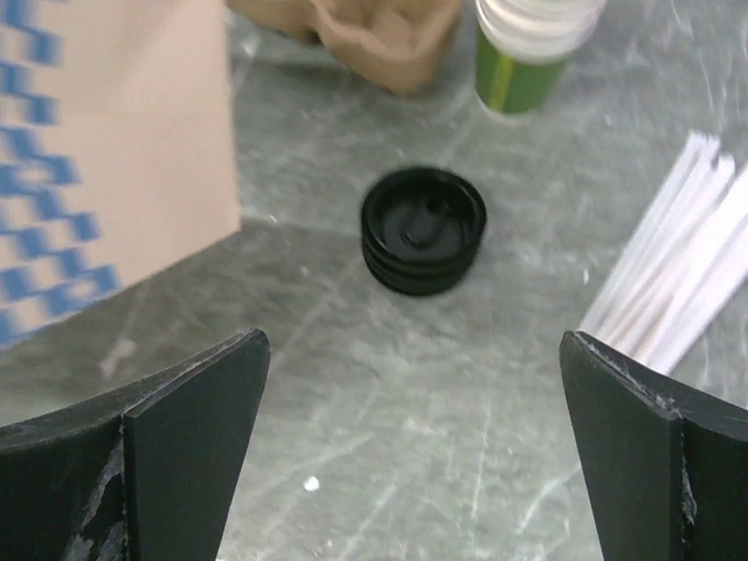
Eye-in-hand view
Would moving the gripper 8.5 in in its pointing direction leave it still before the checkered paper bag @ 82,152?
Nope

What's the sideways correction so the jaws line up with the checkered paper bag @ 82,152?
For the checkered paper bag @ 82,152: 0.141 m to the left.

